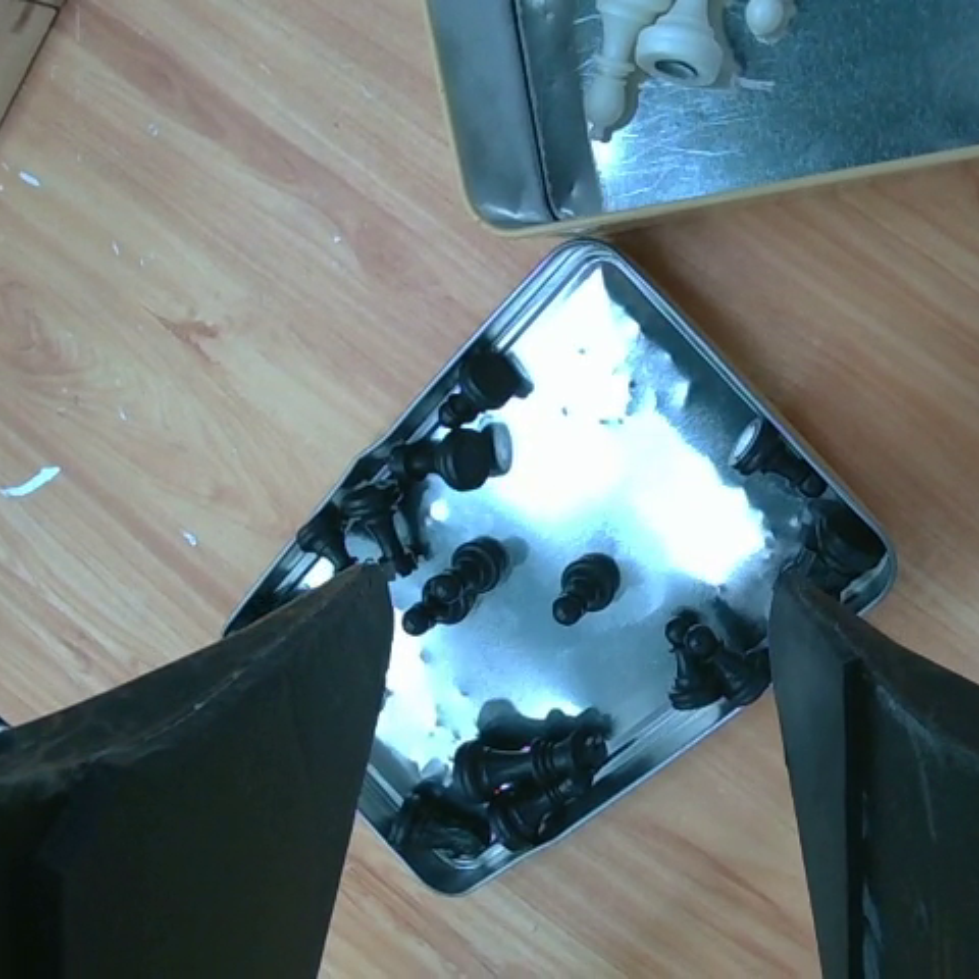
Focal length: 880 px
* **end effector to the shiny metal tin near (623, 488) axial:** 71 millimeters
